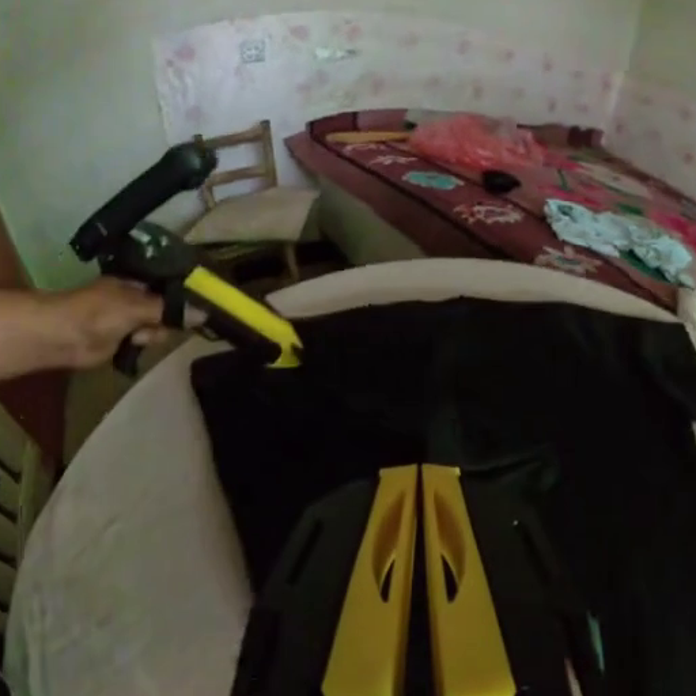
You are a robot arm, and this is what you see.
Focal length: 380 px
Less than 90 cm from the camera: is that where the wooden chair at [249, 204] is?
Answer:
no
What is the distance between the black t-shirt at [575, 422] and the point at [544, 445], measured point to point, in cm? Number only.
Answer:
5.0
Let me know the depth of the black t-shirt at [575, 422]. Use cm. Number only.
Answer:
31.3
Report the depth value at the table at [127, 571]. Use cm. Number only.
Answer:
24.6
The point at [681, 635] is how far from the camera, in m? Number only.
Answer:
0.150
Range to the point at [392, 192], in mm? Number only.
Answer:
1148
